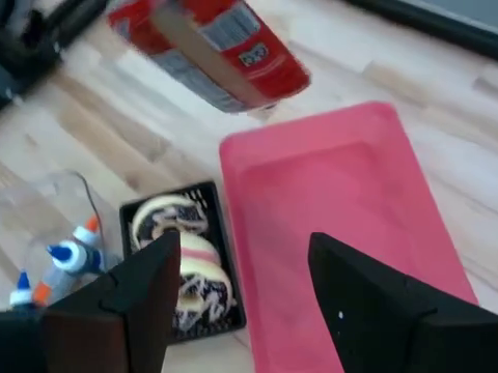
For the fingers to line up with the chocolate donut at (168,212), the hand should shift 2.3 inches to the left.
The side-to-side move that centers the gripper on the pink tray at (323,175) is 4.7 inches to the right.
The straight-line distance between the gripper tips and the black basket at (200,192) is 10.5 inches.
From the lens, the pink tray is about 15.7 inches away.
